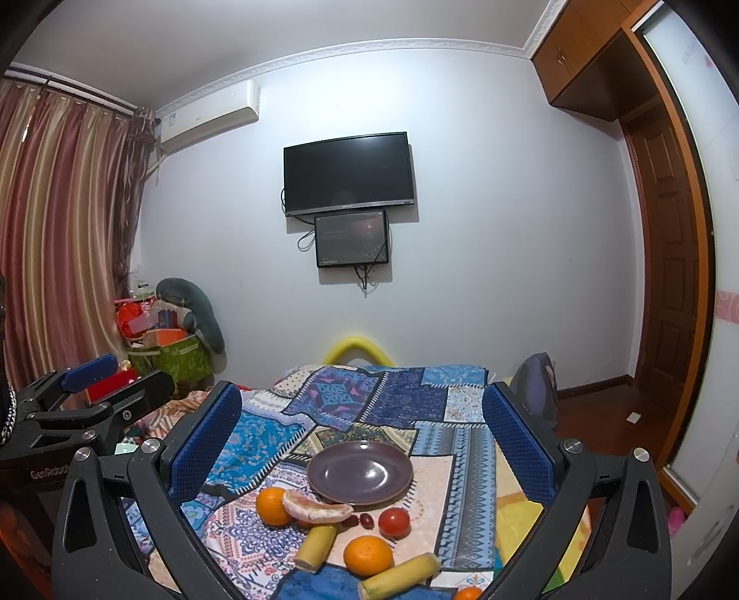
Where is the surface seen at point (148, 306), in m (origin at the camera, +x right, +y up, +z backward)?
(-1.451, -0.007, -1.564)

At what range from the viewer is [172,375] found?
1.348 meters

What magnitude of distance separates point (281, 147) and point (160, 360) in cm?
146.9

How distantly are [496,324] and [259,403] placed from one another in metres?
1.340

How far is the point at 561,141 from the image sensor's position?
4.225 feet

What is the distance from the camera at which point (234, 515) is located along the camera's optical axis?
13.25 inches

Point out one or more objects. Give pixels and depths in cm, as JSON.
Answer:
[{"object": "red tomato", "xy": [394, 523], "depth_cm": 31.7}, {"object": "empty dark purple plate", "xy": [360, 472], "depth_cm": 47.3}, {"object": "peeled grapefruit segment", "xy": [317, 507], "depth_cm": 33.7}]

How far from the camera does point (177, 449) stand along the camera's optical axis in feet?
0.220

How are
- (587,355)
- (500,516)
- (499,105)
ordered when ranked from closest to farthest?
(500,516)
(499,105)
(587,355)

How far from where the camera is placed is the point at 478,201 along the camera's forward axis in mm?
1442

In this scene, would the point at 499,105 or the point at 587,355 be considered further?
the point at 587,355

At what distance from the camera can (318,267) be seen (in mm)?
1565

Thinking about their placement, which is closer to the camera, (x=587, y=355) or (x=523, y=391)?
(x=523, y=391)

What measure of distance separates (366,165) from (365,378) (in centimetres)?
114.1

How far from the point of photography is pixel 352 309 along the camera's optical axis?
1.625 m

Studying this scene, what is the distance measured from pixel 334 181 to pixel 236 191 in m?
0.674

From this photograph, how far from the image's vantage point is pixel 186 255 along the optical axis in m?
1.710

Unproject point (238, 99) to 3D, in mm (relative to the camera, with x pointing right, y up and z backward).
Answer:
(-803, 1351, -1382)
